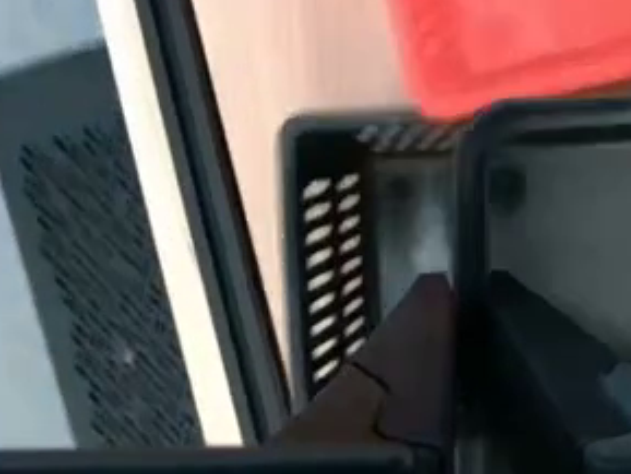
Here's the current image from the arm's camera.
### Measure the straight-line distance from the surface at <481, 416> to the surface at <68, 333>. I need it in cm. Digits only.
62.4

### Which is the closer of the two, the surface at <269, 27> or the surface at <481, 416>?
surface at <481, 416>

### What's the distance to the surface at <343, 68> from the camera position (cm)? Digits only.
25.2

### Tell me how far into the scene the surface at <68, 333> sits, measured from the camera. I need it in cm. Digits only.
66.7

### which of the surface at <86, 416> and the surface at <18, 387> does the camera see from farther away
surface at <18, 387>

